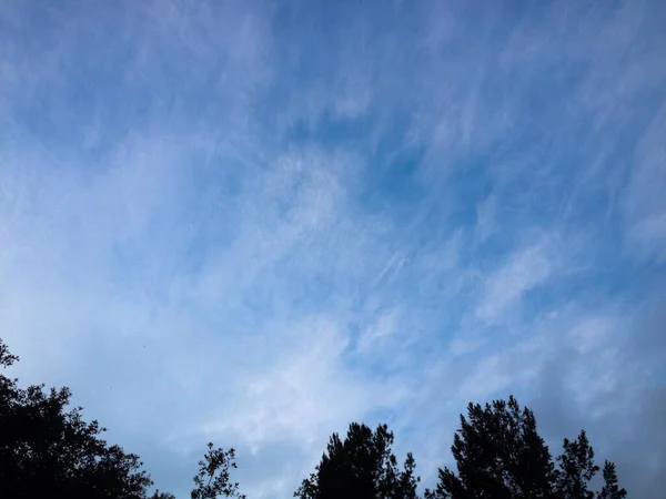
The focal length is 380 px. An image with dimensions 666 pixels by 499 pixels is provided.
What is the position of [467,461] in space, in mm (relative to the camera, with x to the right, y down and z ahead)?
(12893, 20321, 36094)

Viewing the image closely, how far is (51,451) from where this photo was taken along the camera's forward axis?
38000 mm

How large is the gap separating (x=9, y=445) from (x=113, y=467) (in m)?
11.4

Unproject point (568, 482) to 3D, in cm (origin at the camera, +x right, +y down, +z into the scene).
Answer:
(2152, 2131, 3444)

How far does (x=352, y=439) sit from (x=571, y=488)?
20.7m

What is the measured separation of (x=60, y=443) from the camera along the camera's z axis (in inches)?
1522

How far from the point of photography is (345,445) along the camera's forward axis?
40.8 meters

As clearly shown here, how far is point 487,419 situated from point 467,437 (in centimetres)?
264

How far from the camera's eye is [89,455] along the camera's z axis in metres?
40.9

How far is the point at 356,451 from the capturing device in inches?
1574

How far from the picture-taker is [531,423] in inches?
1411

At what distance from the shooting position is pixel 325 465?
3994 centimetres

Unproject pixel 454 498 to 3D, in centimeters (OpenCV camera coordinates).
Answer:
(1137, 2331, 3531)

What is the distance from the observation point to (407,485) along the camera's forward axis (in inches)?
1475

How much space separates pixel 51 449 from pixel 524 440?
46234 millimetres

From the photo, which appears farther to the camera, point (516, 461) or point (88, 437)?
point (88, 437)

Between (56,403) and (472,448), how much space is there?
42.1 m

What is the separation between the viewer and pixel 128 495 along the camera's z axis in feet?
139

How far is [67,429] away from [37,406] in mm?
4102
